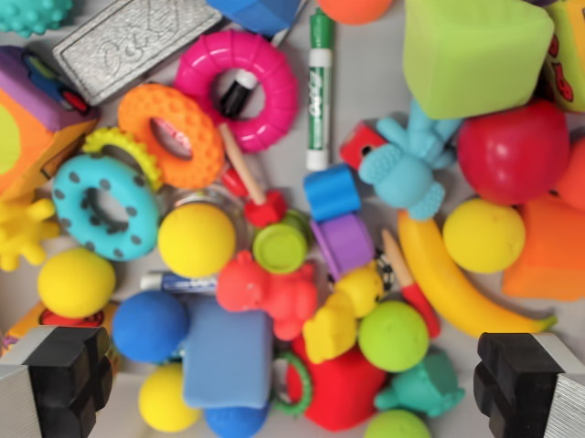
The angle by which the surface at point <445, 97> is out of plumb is 48°.
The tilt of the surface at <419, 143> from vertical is 75°.
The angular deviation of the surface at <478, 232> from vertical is 57°.
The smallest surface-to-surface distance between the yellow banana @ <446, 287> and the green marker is 72 millimetres.
